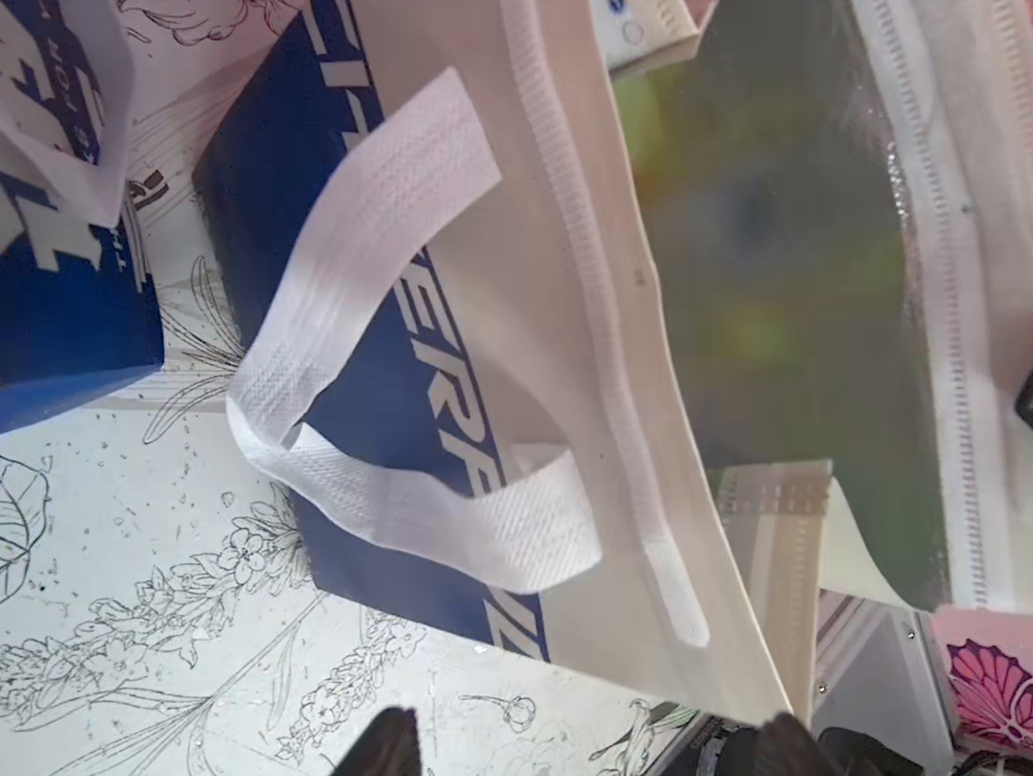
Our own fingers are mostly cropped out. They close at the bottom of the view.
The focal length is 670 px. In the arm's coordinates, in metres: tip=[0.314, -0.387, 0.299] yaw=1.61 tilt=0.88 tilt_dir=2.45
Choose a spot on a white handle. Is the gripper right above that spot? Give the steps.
White handle: at (515, 537)
Spot straight below the gripper: (212, 559)
Error right in the picture ≈ 0.024 m
Error up in the picture ≈ 0.022 m
Picture right, in the arm's axes = (cos(yaw), sin(yaw)) = (cos(1.61), sin(1.61)) = (-0.039, 0.999)
Picture up, in the arm's axes = (-sin(yaw), cos(yaw)) = (-0.999, -0.039)
Move = error right * picture right + error up * picture up = 0.024 * (-0.039, 0.999) + 0.022 * (-0.999, -0.039) = (-0.023, 0.023) m
Target = tip + move = (0.314, -0.387) + (-0.023, 0.023) = (0.291, -0.364) m
Length of the move = sqrt((-0.023)^2 + 0.023^2) = 0.033 m
Lined up (within 0.02 m)? 0.033 >= 0.02, so no
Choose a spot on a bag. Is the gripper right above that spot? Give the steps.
Bag: at (488, 458)
Spot straight below the gripper: (212, 559)
Error right in the picture ≈ 0.033 m
Error up in the picture ≈ 0.040 m
Picture right, in the arm's axes = (cos(yaw), sin(yaw)) = (cos(1.61), sin(1.61)) = (-0.039, 0.999)
Picture up, in the arm's axes = (-sin(yaw), cos(yaw)) = (-0.999, -0.039)
Move = error right * picture right + error up * picture up = 0.033 * (-0.039, 0.999) + 0.040 * (-0.999, -0.039) = (-0.041, 0.031) m
Target = tip + move = (0.314, -0.387) + (-0.041, 0.031) = (0.273, -0.356) m
Length of the move = sqrt((-0.041)^2 + 0.031^2) = 0.051 m
Lined up (within 0.02 m)? 0.051 >= 0.02, so no
